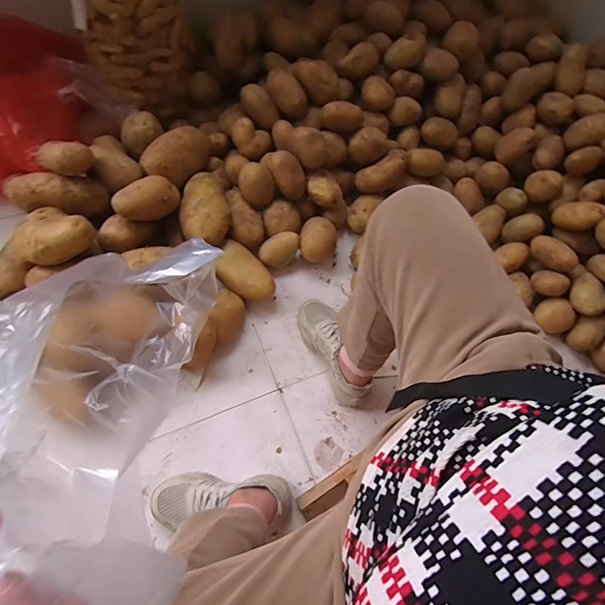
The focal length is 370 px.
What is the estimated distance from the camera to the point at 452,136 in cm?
100.8

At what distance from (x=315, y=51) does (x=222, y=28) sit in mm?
249

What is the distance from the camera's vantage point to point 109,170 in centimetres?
77.9

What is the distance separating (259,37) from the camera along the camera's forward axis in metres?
1.012

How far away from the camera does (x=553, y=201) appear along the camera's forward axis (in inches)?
38.15

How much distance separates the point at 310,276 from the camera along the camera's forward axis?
0.923m

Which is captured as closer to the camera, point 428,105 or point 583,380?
point 583,380

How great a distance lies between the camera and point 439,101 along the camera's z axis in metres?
1.023

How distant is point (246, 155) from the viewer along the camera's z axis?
3.004ft

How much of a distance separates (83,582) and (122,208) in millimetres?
668

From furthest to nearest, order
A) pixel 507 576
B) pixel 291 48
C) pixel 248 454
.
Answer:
1. pixel 291 48
2. pixel 248 454
3. pixel 507 576

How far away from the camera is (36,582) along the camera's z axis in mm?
191

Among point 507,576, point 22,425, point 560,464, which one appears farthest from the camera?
point 22,425

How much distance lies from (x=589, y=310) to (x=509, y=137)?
19.53 inches

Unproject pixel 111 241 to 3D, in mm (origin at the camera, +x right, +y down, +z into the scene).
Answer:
(-390, -124, 761)

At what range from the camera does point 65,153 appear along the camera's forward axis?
2.286 feet

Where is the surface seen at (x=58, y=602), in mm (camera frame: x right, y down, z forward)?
(-127, 156, 194)

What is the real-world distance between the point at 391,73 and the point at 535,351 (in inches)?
35.18

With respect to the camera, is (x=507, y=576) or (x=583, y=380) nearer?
(x=507, y=576)

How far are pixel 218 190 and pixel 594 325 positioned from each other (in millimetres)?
946

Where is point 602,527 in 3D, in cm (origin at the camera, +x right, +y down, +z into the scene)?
(12.3, 9.3, 15.4)

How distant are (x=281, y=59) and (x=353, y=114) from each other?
0.932 feet

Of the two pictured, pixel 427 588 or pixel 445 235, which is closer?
pixel 427 588
